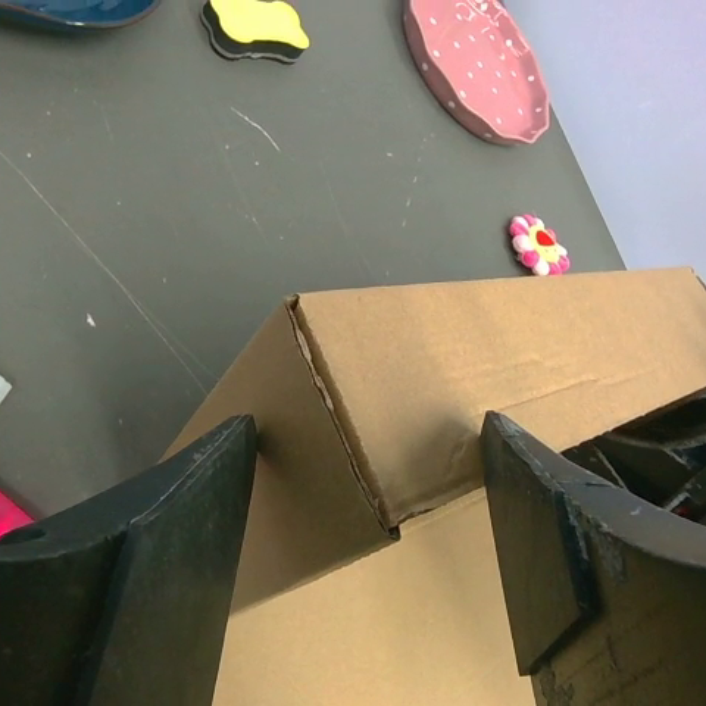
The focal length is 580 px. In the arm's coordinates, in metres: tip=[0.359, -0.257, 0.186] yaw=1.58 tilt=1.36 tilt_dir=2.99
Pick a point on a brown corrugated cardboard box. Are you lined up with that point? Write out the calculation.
Brown corrugated cardboard box: pixel (369, 386)
Spot straight below the gripper: (365, 427)
Gap right in the picture ≈ -0.009 m
Gap up in the picture ≈ 0.005 m
Picture right, in the arm's axes = (cos(yaw), sin(yaw)) = (cos(1.58), sin(1.58)) = (-0.009, 1.000)
Picture up, in the arm's axes = (-sin(yaw), cos(yaw)) = (-1.000, -0.009)
Move = gap right × picture right + gap up × picture up = -0.009 × (-0.009, 1.000) + 0.005 × (-1.000, -0.009) = (-0.005, -0.009) m
New position = tip + move = (0.359, -0.257) + (-0.005, -0.009) = (0.354, -0.266) m
Length of the move = √((-0.005)² + (-0.009)²) = 0.010 m
Lined up (within 0.02 m)? 0.010 < 0.02, so yes
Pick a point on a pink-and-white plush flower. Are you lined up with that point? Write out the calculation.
Pink-and-white plush flower: pixel (536, 243)
Spot straight below the gripper: (365, 427)
Gap right in the picture ≈ 0.294 m
Gap up in the picture ≈ 0.266 m
Picture right, in the arm's axes = (cos(yaw), sin(yaw)) = (cos(1.58), sin(1.58)) = (-0.009, 1.000)
Picture up, in the arm's axes = (-sin(yaw), cos(yaw)) = (-1.000, -0.009)
Move = gap right × picture right + gap up × picture up = 0.294 × (-0.009, 1.000) + 0.266 × (-1.000, -0.009) = (-0.269, 0.292) m
New position = tip + move = (0.359, -0.257) + (-0.269, 0.292) = (0.090, 0.035) m
Length of the move = √((-0.269)² + 0.292²) = 0.397 m
Lined up (within 0.02 m)? 0.397 ≥ 0.02, so no
